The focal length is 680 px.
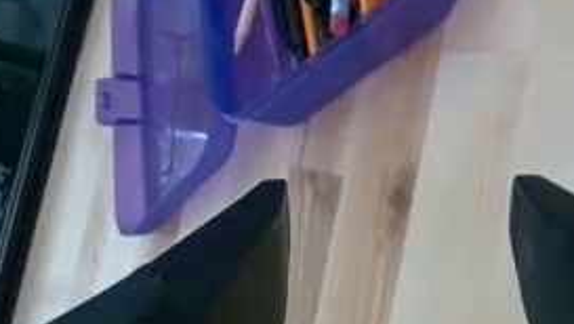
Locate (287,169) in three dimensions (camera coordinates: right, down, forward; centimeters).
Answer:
(0.1, 0.3, 35.4)

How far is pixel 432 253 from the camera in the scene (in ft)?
0.90

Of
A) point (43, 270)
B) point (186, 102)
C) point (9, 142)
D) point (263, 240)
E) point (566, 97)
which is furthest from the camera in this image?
point (9, 142)

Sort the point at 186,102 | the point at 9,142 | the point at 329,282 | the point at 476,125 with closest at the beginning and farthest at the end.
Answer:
the point at 476,125
the point at 329,282
the point at 186,102
the point at 9,142

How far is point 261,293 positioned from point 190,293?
0.056ft

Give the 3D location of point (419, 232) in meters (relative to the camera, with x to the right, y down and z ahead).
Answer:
(0.055, 0.029, 0.281)

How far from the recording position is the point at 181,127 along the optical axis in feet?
1.46

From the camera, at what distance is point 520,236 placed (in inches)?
4.00

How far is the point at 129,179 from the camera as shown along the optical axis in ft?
1.53

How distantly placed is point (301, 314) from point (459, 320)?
0.295 ft

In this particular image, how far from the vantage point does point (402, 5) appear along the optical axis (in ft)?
0.86

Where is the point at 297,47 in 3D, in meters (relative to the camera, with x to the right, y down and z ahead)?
(0.006, -0.059, 0.347)

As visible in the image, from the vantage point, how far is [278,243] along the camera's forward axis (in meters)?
0.10

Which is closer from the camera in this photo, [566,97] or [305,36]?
[566,97]

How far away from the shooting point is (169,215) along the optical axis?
415 millimetres

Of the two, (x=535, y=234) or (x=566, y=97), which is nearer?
(x=535, y=234)

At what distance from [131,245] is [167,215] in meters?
0.07

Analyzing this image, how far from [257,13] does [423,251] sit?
16.9cm

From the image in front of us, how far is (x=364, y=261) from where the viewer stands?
30.2 centimetres

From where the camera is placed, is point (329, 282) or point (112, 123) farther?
point (112, 123)

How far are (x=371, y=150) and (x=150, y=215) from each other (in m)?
0.16

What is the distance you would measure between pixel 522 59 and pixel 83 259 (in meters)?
0.37

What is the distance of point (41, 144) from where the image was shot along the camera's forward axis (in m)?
0.60
